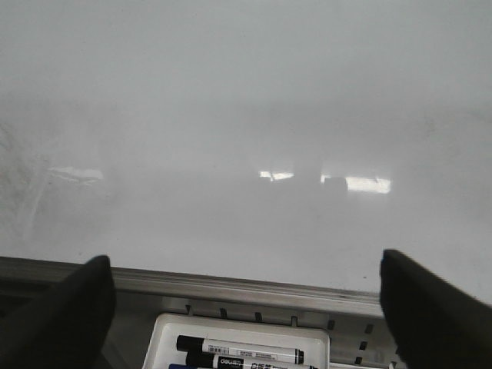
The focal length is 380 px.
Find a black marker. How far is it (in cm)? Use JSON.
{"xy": [185, 344], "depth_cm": 43.2}
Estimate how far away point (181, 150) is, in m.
0.309
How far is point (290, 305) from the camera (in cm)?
29.9
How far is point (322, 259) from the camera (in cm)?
29.7
